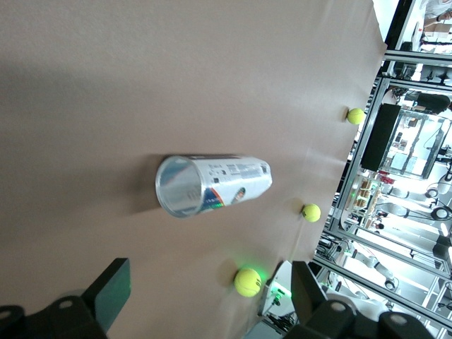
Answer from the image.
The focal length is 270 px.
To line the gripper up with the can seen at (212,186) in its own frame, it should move 0.4in left and 1.1in up.
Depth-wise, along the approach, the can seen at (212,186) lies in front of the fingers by 7.3in.
